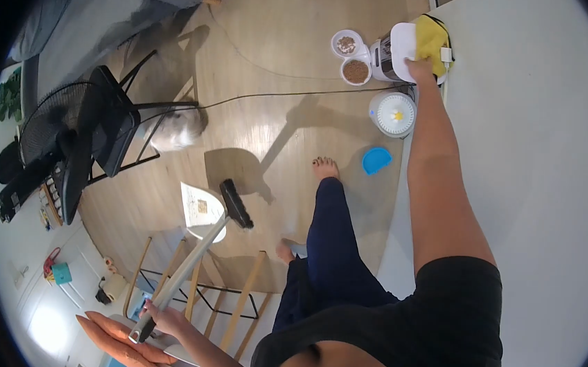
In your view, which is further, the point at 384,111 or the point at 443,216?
the point at 384,111

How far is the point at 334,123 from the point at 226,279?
4.580 ft

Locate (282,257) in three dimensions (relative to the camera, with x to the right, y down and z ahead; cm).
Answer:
(-7.6, 47.1, 129.6)

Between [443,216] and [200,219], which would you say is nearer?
[443,216]

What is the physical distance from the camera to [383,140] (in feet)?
2.944

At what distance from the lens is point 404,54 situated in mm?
445

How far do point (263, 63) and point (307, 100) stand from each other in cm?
26.2

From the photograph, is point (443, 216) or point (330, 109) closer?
point (443, 216)

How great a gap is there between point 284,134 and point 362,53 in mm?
513

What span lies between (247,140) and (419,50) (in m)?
0.826

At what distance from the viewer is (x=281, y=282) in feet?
4.665

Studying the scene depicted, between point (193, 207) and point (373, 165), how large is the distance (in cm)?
86.8

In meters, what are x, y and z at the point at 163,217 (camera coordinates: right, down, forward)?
(-0.968, 0.246, 1.349)

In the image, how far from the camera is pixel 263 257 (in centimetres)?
135.3

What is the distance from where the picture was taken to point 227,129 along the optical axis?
0.995 metres

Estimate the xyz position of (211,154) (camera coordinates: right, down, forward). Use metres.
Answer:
(-0.440, -0.153, 1.062)

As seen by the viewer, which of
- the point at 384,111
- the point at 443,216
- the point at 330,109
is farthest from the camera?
the point at 330,109

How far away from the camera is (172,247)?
1478mm

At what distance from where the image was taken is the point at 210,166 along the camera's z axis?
110.0 cm

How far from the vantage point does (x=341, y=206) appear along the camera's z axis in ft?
2.633

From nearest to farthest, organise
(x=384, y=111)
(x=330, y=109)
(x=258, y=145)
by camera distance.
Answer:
(x=384, y=111)
(x=330, y=109)
(x=258, y=145)

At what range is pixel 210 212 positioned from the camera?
944 millimetres

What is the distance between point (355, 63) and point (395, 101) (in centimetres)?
23.2
